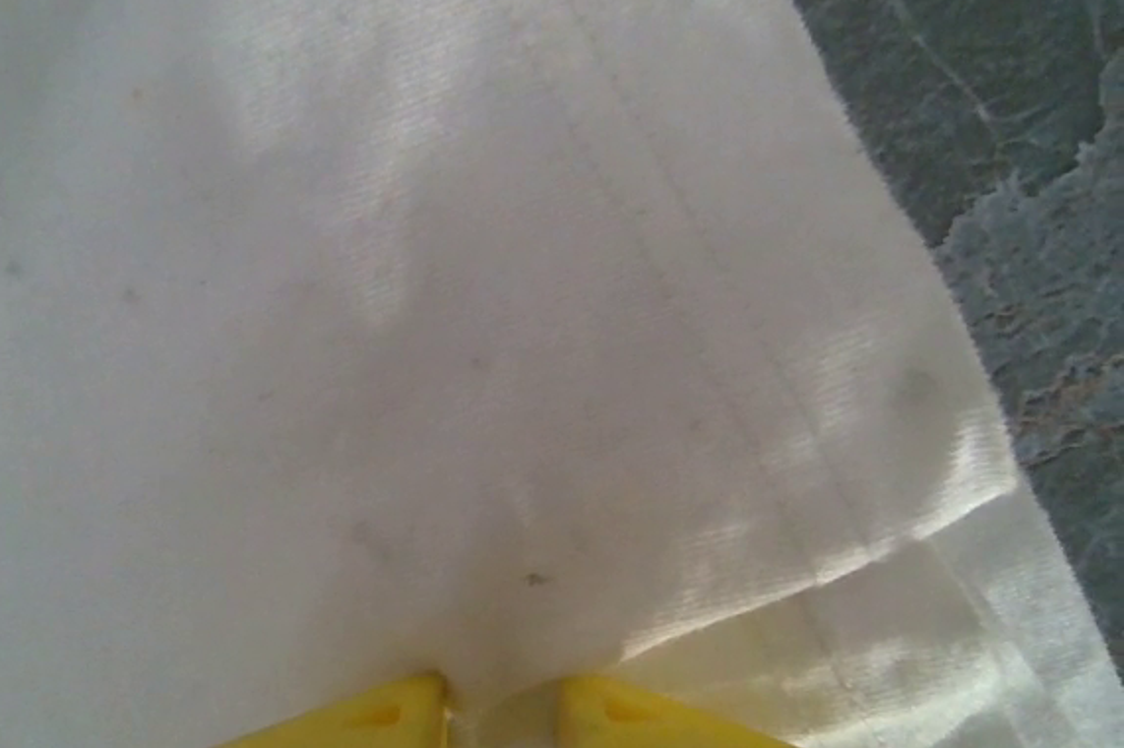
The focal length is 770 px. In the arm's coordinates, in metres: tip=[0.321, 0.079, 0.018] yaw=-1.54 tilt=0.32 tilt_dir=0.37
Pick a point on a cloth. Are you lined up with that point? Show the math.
Cloth: at (357, 321)
Where the gripper would land: (505, 705)
Error right in the picture ≈ -0.018 m
Error up in the picture ≈ 0.047 m
Picture right, in the arm's axes = (cos(yaw), sin(yaw)) = (cos(-1.54), sin(-1.54)) = (0.031, -1.000)
Picture up, in the arm's axes = (-sin(yaw), cos(yaw)) = (1.000, 0.031)
Move = error right × picture right + error up × picture up = -0.018 × (0.031, -1.000) + 0.047 × (1.000, 0.031) = (0.046, 0.019) m
Target = tip + move = (0.321, 0.079) + (0.046, 0.019) = (0.367, 0.098) m
Distance to move = √(0.046² + 0.019²) = 0.050 m
Lined up (within 0.02 m)? 0.050 ≥ 0.02, so no
